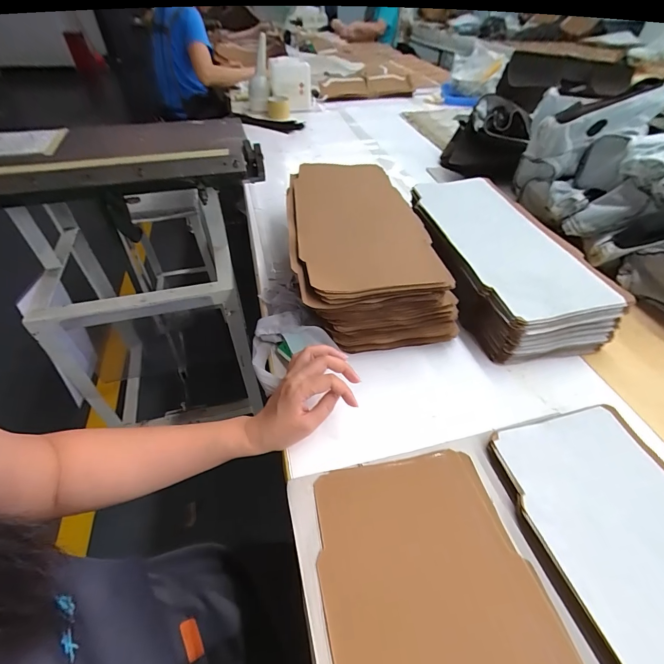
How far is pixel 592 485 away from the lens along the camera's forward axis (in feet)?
1.264

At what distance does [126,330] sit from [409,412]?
43.94 inches

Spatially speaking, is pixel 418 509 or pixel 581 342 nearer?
pixel 418 509

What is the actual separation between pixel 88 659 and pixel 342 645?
0.670 feet

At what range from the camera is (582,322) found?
18.76 inches

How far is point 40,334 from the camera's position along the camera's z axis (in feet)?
2.329

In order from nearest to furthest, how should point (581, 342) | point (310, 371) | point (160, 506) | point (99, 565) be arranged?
1. point (99, 565)
2. point (310, 371)
3. point (581, 342)
4. point (160, 506)

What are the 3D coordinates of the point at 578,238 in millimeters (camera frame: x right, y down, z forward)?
(503, -190, 706)

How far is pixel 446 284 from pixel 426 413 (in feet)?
0.697

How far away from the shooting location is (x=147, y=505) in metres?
0.971

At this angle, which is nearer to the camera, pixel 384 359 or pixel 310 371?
pixel 310 371

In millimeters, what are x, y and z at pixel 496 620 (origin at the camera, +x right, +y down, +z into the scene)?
(146, 257, 308)

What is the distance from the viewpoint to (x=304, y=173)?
70.8 cm

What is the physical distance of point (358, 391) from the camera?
569mm

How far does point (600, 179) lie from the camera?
67.7 centimetres

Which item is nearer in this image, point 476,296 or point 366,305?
point 366,305

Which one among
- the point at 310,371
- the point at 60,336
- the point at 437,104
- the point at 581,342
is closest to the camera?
the point at 310,371

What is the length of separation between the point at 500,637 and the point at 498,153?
1051 mm

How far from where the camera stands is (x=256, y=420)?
1.336 feet

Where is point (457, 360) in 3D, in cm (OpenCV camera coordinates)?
(19.4, 4.4, 53.3)

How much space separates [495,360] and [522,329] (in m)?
0.068

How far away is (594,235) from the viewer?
672 mm

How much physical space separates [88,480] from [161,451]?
68mm
